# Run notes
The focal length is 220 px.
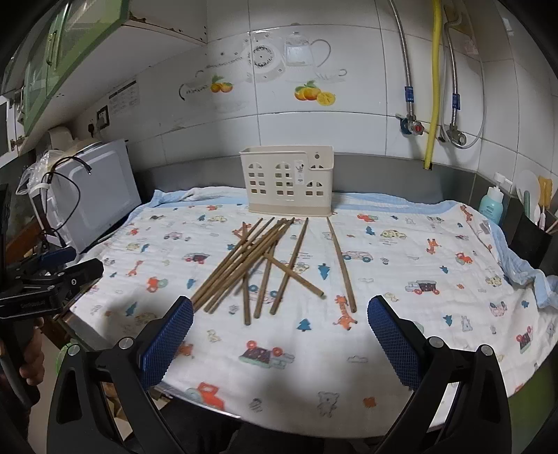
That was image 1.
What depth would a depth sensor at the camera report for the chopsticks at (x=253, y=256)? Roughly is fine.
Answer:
34 centimeters
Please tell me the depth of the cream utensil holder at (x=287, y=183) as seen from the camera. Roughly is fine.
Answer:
44 centimeters
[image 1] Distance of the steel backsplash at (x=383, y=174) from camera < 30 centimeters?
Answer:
no
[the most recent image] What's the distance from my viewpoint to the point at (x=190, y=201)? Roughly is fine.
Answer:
60 centimeters
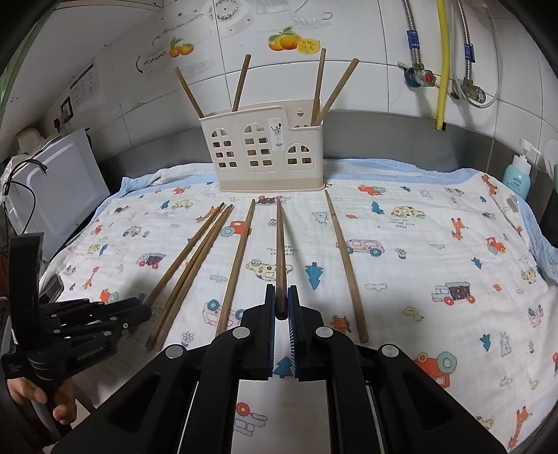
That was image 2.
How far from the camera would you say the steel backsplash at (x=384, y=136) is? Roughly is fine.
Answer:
37 centimeters
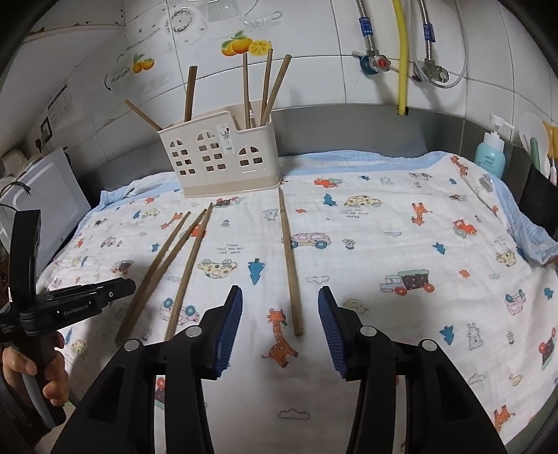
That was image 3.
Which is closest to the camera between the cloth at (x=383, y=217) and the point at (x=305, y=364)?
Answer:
the point at (x=305, y=364)
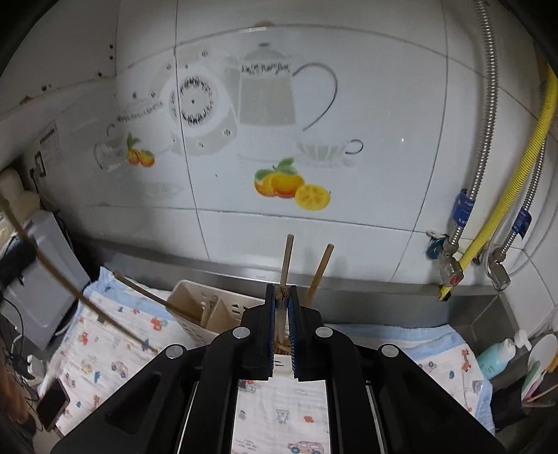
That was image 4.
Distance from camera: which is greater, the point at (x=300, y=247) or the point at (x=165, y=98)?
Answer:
the point at (x=300, y=247)
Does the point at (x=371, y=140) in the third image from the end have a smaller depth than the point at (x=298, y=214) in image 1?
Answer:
yes
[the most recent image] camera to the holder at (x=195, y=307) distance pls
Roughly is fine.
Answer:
33 centimeters
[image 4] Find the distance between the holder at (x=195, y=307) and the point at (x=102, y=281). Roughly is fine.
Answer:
37 centimeters
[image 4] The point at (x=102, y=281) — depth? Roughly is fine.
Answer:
45 centimeters
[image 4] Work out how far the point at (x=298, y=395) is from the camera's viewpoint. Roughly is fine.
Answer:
29 centimeters
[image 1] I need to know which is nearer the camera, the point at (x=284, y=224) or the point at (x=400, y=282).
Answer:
the point at (x=400, y=282)
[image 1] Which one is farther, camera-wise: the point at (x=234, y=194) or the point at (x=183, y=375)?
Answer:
the point at (x=234, y=194)
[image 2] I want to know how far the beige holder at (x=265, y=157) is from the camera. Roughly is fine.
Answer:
32 centimeters
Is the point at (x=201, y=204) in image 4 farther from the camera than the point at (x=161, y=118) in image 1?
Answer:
no
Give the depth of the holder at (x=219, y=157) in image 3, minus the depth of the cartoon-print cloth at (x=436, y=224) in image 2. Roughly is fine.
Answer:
8 centimeters
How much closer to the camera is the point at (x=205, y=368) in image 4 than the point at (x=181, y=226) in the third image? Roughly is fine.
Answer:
26 centimeters
